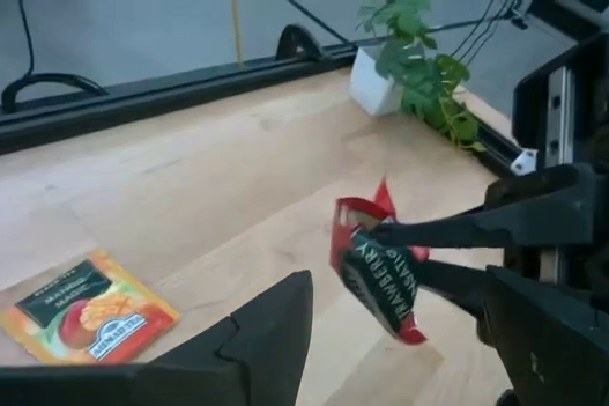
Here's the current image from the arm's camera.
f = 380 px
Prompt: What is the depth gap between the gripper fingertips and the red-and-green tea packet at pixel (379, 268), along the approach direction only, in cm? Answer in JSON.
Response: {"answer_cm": 1.4}

